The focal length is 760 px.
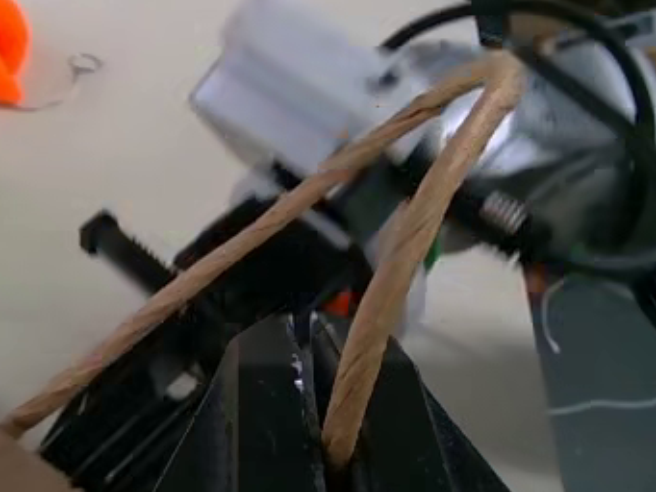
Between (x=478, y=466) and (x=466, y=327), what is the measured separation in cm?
31.3

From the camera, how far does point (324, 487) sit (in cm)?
6.2

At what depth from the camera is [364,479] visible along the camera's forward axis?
6.2 cm

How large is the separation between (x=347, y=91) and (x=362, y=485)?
0.128m

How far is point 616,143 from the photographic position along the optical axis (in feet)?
0.809

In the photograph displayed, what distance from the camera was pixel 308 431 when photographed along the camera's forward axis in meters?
0.066

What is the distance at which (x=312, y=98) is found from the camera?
0.176 m

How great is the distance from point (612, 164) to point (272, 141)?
0.399ft

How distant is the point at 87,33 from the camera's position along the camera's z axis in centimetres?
42.1

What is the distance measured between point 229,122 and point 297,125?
0.016m

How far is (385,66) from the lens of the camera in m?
0.183

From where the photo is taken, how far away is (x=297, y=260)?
0.597ft

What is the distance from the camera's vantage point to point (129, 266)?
9.63 inches

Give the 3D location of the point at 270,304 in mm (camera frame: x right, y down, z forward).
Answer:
(-14, 14, 182)

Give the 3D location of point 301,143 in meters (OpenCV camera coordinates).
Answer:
(-0.007, -0.024, 0.179)

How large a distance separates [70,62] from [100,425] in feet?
0.927

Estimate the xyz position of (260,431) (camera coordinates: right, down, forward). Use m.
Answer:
(-0.006, 0.016, 0.065)

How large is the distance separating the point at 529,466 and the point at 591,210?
5.03 inches
